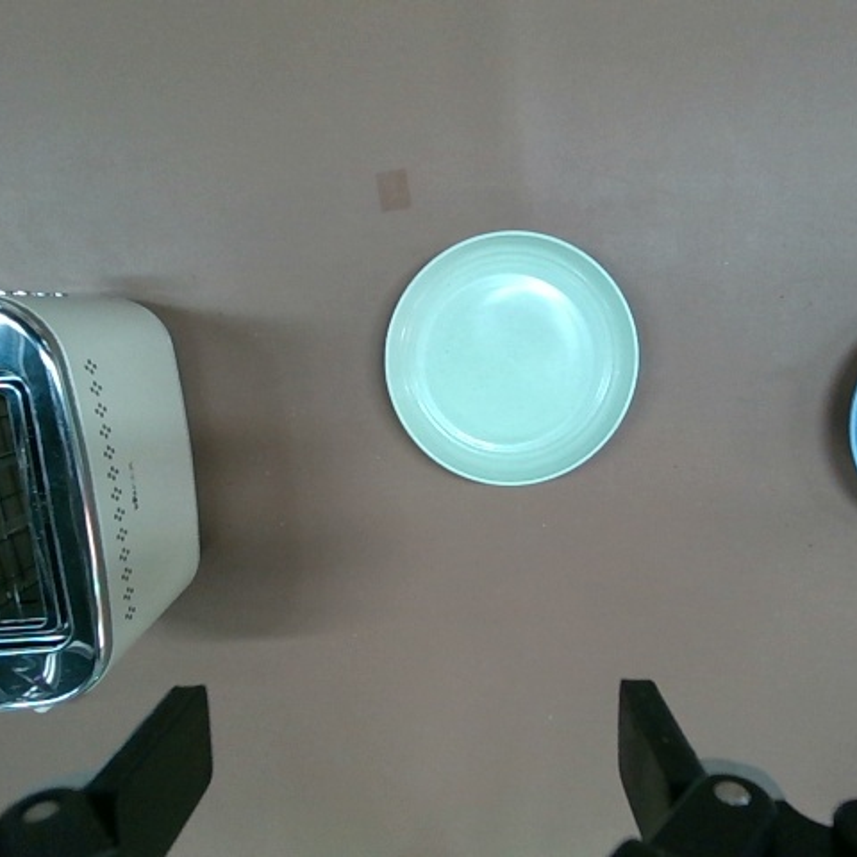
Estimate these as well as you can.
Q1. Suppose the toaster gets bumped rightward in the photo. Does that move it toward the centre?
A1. Yes.

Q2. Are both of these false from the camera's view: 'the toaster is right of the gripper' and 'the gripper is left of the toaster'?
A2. Yes.

